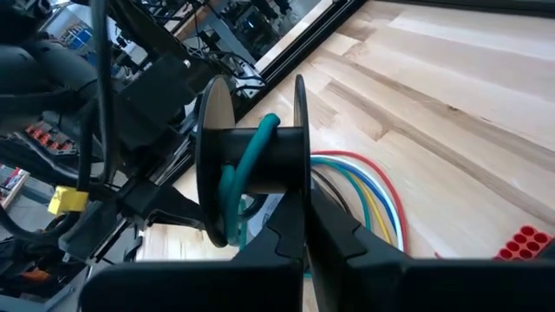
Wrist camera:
Input: More than 200 inches between the camera and the point at (16, 197)?
Output: no
Input: More than 8.8 inches between the camera and the point at (402, 42)?
Output: yes
Input: More than 30 inches between the camera and the point at (368, 193)?
Output: no
Input: More than 9 inches between the camera and the point at (355, 62)?
Output: yes
